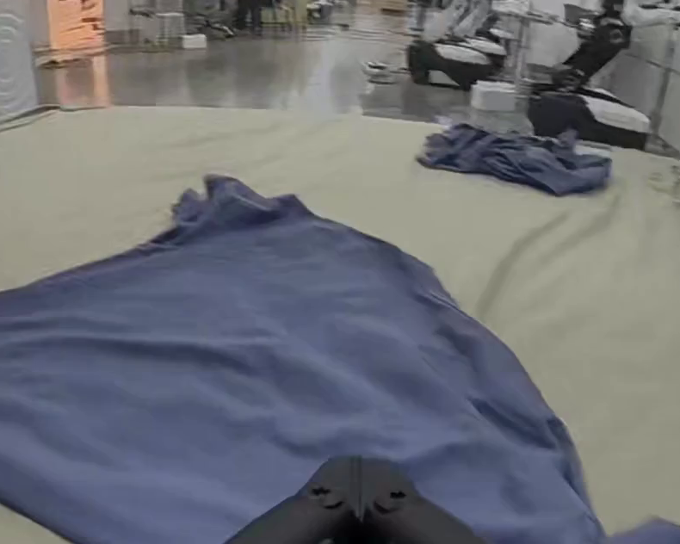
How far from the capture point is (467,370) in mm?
378

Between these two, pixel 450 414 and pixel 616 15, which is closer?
pixel 450 414

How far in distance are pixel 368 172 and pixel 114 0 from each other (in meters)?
7.503

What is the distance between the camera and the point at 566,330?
44.9cm

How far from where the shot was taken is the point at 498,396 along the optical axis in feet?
1.143

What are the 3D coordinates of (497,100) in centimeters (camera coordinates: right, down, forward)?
(114.3, -125.0, 330.3)

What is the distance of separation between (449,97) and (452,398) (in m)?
3.715

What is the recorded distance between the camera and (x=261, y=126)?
3.257 ft

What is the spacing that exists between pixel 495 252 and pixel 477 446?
12.50 inches

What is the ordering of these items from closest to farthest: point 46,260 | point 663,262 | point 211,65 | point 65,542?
1. point 65,542
2. point 46,260
3. point 663,262
4. point 211,65

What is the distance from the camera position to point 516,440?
0.316m

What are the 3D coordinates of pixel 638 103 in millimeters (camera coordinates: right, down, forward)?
(2393, -1354, 3317)

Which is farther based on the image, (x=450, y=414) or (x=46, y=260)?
(x=46, y=260)

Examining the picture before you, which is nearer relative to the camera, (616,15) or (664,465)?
(664,465)

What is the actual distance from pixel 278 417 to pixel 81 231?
15.90 inches

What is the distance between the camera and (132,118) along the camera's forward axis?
1050mm

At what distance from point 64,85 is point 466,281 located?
4.673m

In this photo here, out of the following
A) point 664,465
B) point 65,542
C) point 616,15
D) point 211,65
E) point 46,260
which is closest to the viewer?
point 65,542

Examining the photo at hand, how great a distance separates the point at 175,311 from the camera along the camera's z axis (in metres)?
0.430

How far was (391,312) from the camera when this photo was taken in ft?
1.465

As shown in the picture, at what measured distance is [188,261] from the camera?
1.659 ft

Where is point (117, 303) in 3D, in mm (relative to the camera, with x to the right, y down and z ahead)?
(-212, 30, 438)

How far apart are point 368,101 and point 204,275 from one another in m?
3.213
